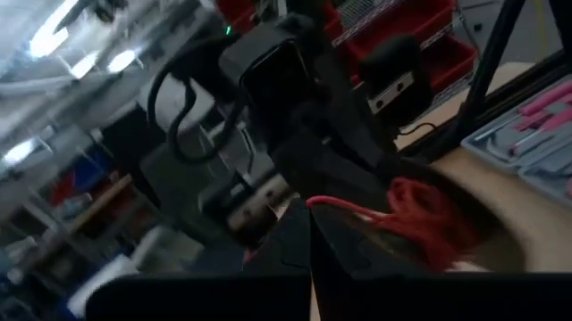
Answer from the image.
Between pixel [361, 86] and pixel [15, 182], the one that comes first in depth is pixel [361, 86].
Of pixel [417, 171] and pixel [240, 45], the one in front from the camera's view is pixel [417, 171].
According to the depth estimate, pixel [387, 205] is 138 mm from the camera.
